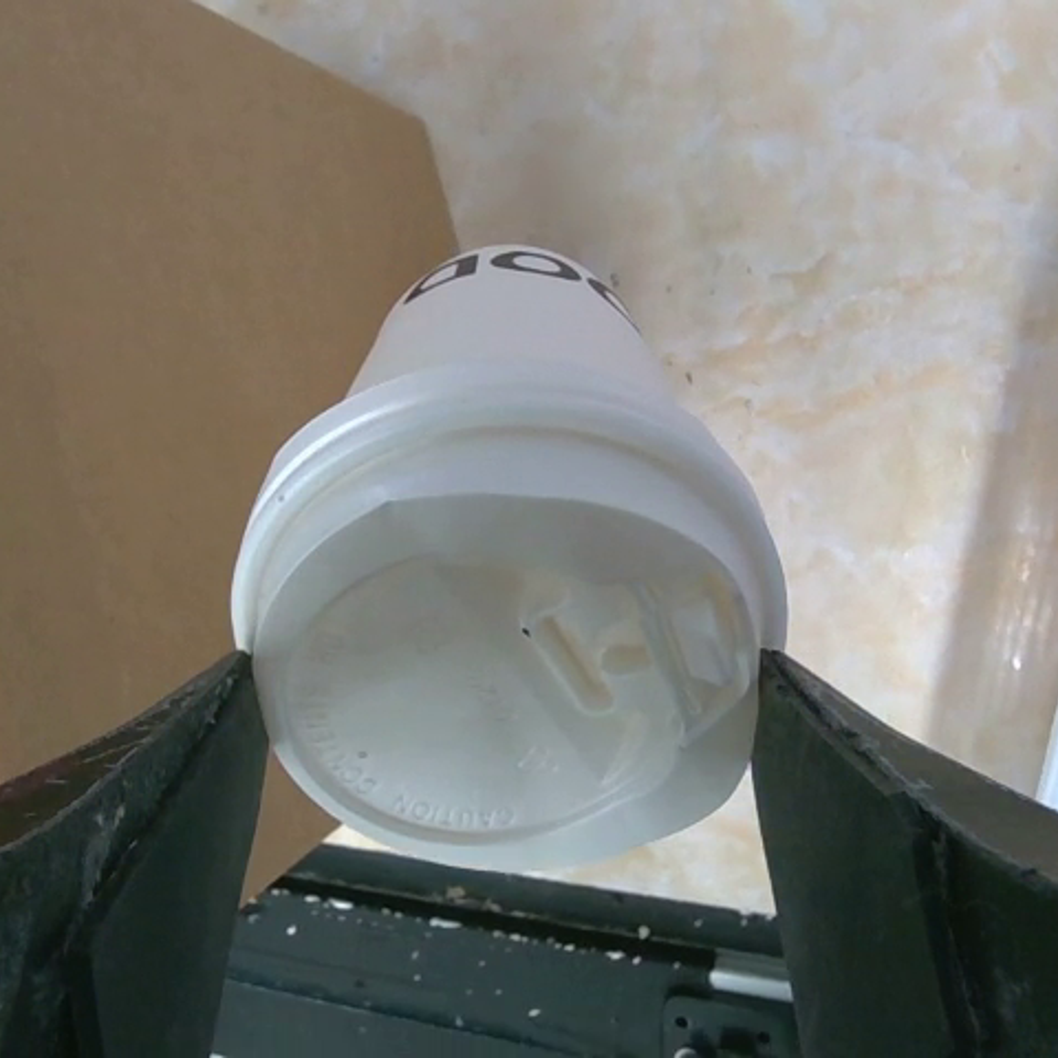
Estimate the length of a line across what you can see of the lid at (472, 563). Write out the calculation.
True span ≈ 8.6 cm
Endpoints: (350, 390), (665, 837)
Span in pixels = √((665 - 350)² + (837 - 390)²) = 547 px
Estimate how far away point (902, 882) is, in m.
0.086
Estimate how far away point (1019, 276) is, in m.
0.389
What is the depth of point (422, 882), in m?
0.526
